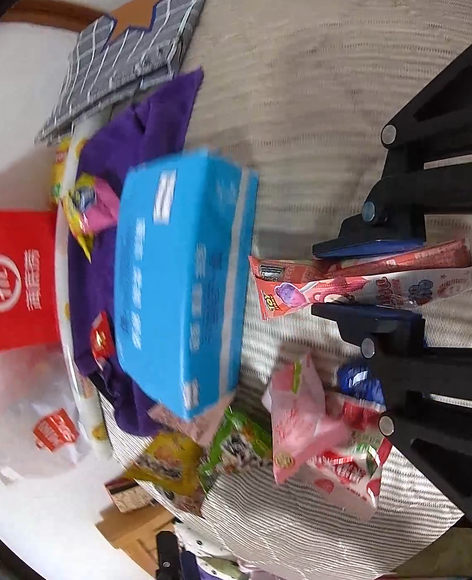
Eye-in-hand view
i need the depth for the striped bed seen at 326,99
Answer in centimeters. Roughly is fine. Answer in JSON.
{"value_cm": 12}
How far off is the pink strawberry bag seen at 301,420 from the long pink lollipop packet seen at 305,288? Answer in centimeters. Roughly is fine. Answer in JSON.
{"value_cm": 7}
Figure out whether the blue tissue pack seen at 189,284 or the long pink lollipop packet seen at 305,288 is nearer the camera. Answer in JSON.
{"value": "long pink lollipop packet"}
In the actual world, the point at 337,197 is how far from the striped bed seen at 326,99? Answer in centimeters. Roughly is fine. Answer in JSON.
{"value_cm": 7}
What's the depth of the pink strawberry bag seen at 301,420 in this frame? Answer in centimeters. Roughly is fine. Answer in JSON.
{"value_cm": 11}
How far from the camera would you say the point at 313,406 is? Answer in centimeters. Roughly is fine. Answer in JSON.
{"value_cm": 11}
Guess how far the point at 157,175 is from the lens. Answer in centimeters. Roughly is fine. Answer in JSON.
{"value_cm": 13}
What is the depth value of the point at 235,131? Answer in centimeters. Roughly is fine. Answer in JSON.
{"value_cm": 17}
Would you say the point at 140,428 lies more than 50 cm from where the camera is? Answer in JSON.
{"value": false}
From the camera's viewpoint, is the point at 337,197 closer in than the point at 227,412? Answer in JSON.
{"value": true}
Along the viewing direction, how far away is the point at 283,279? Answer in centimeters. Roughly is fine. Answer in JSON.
{"value_cm": 11}
